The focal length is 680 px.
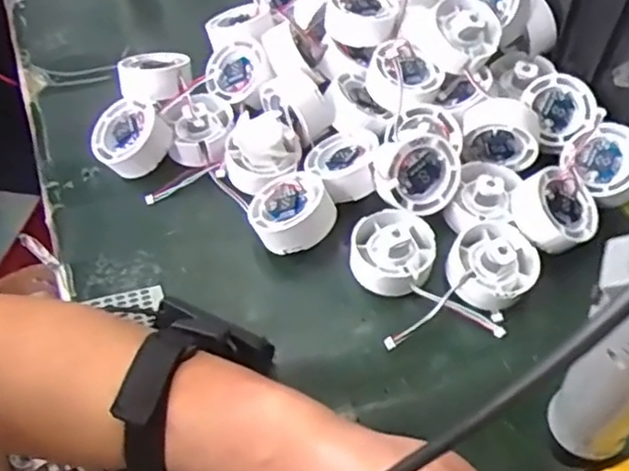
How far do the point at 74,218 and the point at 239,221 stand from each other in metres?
0.116

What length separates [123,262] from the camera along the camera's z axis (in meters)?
0.462

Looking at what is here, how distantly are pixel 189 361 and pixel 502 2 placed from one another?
36.2cm

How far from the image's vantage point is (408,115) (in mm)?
491

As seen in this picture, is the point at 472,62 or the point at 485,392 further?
the point at 472,62

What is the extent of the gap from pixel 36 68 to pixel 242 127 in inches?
8.00

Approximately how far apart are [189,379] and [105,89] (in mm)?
315

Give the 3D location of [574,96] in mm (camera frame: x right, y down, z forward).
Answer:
(192, -103, 506)

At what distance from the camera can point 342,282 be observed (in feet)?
1.503

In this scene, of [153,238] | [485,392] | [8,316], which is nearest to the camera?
[8,316]

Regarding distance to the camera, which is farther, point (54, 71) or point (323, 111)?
point (54, 71)

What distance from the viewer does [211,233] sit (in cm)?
47.9

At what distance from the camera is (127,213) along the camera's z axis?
486mm

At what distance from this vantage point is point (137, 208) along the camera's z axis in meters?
0.488

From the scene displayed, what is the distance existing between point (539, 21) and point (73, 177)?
37.7 centimetres

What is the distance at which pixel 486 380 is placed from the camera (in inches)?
16.70

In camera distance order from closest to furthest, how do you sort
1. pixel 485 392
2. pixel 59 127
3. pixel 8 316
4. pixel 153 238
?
pixel 8 316 → pixel 485 392 → pixel 153 238 → pixel 59 127

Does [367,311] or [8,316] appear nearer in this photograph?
[8,316]

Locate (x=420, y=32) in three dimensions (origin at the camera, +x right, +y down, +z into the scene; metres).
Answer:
(0.080, -0.153, 0.516)

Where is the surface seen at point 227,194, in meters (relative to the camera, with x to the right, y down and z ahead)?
(-0.063, -0.030, 0.496)

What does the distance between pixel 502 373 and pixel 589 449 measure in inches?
5.11

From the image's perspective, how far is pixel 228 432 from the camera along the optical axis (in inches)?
12.78

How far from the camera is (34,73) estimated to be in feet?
1.859
